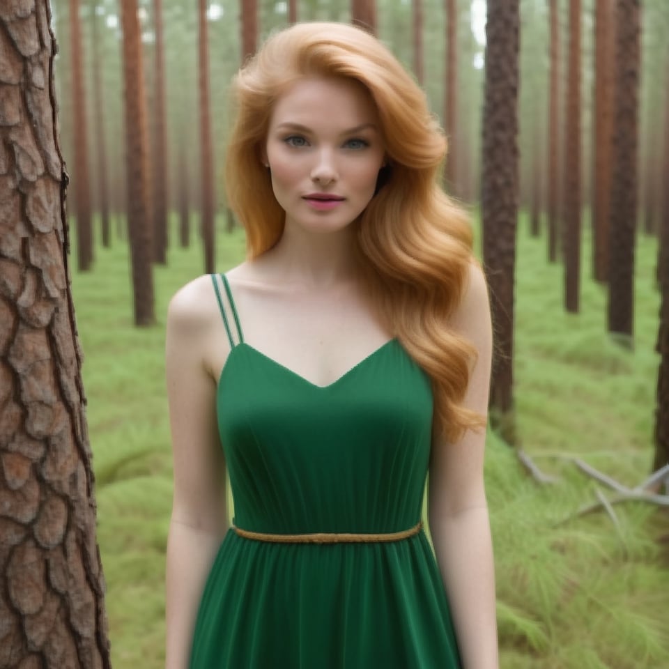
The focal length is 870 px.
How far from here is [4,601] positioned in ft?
6.40

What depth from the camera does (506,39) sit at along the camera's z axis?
5430mm

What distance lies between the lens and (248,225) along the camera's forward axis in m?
1.88

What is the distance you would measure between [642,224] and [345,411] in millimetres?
28485

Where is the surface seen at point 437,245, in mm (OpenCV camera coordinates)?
(208, -179, 1758)

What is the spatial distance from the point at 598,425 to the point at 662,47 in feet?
48.9

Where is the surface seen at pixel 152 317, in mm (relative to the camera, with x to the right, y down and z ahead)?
(-2170, -203, 10367)

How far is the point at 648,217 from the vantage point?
75.1 ft

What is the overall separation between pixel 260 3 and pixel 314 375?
1350 centimetres

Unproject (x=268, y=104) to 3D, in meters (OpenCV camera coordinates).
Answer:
(-0.13, -0.46, 1.73)

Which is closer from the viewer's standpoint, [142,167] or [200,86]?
[142,167]

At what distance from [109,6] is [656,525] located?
17371 mm

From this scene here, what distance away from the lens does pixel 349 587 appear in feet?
5.46

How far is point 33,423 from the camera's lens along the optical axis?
1933 mm

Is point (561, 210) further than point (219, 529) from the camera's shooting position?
Yes

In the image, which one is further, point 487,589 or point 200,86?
point 200,86

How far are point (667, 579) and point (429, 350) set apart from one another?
118 inches

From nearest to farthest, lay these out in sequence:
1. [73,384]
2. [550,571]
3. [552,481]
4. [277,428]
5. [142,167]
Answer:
[277,428] → [73,384] → [550,571] → [552,481] → [142,167]

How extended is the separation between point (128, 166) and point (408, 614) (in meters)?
9.22

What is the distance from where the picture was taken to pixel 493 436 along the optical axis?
17.8ft

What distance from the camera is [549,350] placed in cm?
930

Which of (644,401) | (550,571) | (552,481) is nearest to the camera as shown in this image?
(550,571)

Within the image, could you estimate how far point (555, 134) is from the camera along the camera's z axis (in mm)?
15469
